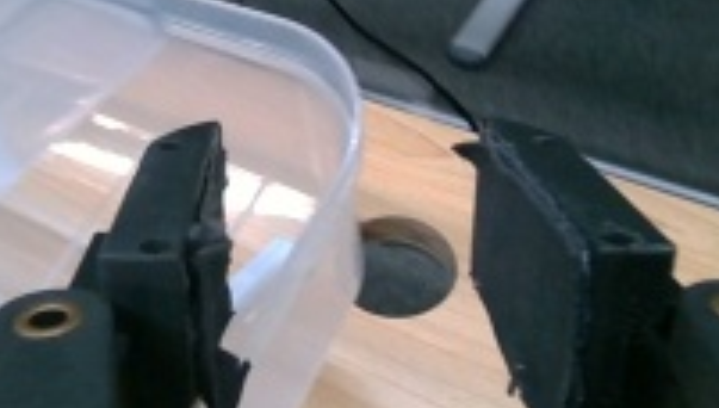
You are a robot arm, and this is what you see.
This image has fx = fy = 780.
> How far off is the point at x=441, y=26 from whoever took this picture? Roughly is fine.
~148 centimetres
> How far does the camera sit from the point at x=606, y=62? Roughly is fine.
~141 centimetres
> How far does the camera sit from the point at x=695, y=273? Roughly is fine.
~32 centimetres
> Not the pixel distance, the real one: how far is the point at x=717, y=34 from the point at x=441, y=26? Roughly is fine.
~50 centimetres
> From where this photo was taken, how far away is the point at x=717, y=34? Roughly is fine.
~146 centimetres
